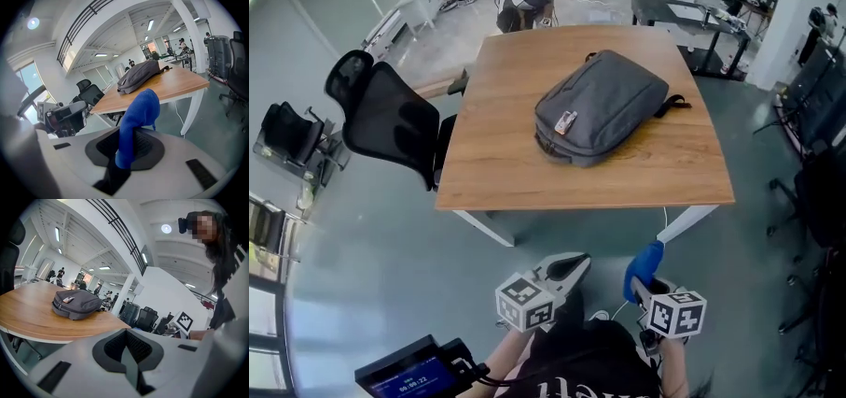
The blue cloth located at (x=134, y=120) — depth? Use meters. Leave out the unit.
0.10

the depth at point (x=101, y=71)? Use meters. Leave out the unit.
4.96

Find the distance between the blue cloth located at (x=134, y=120) and point (x=101, y=71). Use meters. Leave out the unit.
5.88

From the camera's point of view, is point (x=157, y=102) more than 0.3 m away? Yes or no?
No

Range to point (x=85, y=54)? Use meters. Leave out the unit.
2.29

What's the distance from my viewpoint to point (x=106, y=88)? Use meters. Leave out the unit.
4.99

